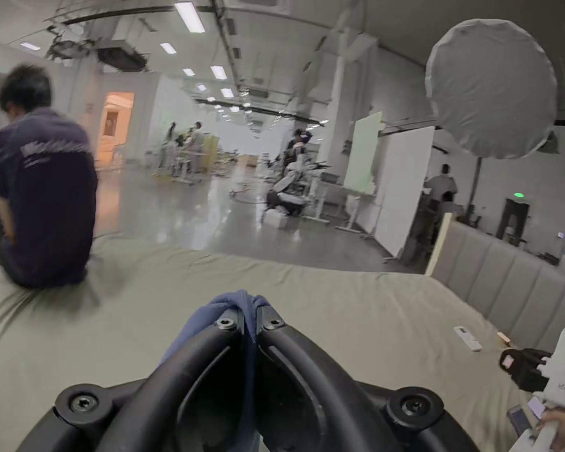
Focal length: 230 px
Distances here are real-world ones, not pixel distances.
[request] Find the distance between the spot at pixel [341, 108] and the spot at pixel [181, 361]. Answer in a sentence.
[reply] The 3D distance between the spot at pixel [341, 108] and the spot at pixel [181, 361] comes to 6.46 m.
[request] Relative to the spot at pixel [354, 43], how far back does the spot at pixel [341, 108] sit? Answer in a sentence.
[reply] The camera's distance to the spot at pixel [341, 108] is greater than its distance to the spot at pixel [354, 43] by 2.11 m.
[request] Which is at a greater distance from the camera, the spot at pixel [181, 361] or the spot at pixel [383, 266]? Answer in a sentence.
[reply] Checking the spot at pixel [181, 361] against the spot at pixel [383, 266], the farther from the camera turns out to be the spot at pixel [383, 266].
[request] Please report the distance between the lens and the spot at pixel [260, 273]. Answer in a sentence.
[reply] The estimated depth of the spot at pixel [260, 273] from the camera is 0.94 m.
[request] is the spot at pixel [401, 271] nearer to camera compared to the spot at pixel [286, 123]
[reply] Yep.
